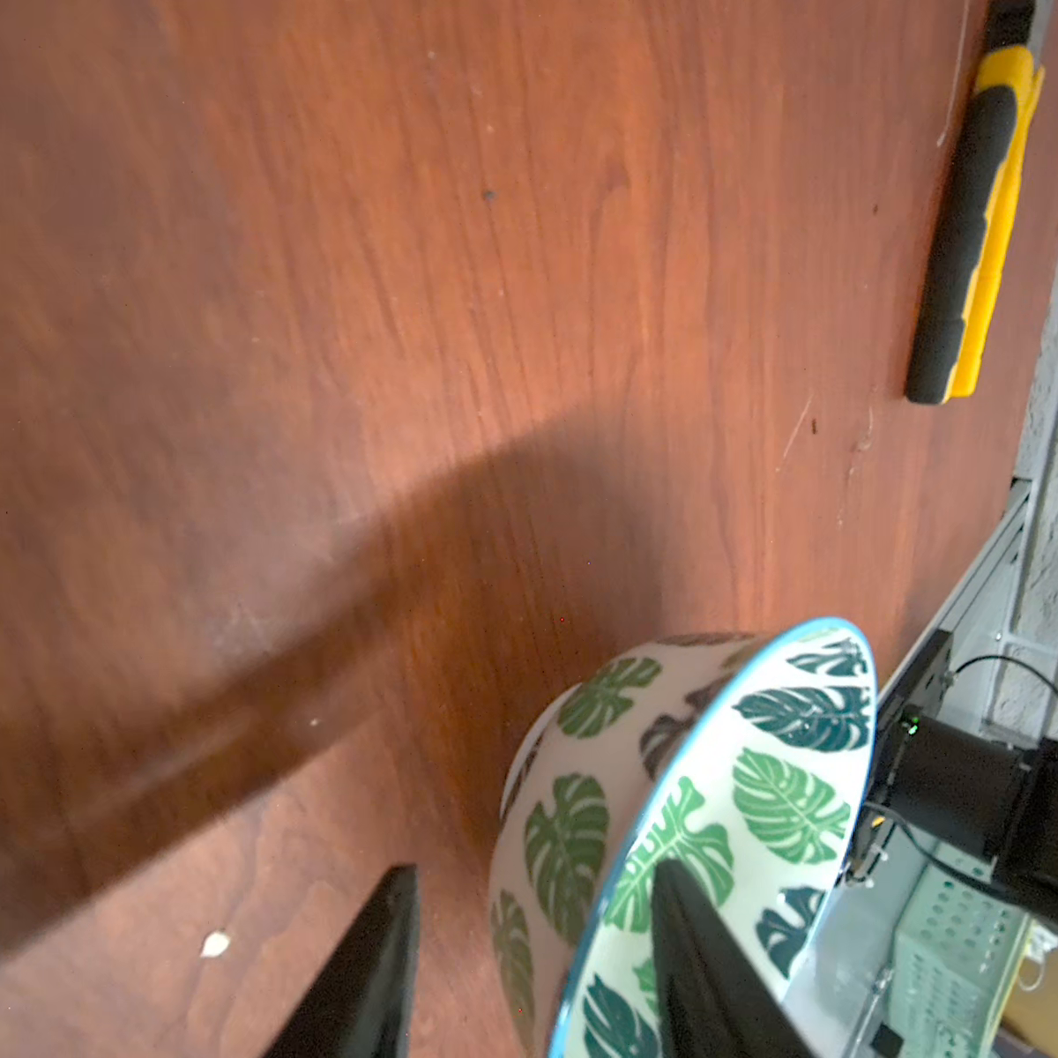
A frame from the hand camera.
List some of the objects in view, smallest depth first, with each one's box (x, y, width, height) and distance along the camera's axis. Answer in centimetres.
1. yellow black handled tool: [906, 2, 138, 403]; 24.3 cm
2. light green plastic basket: [888, 845, 142, 213]; 55.0 cm

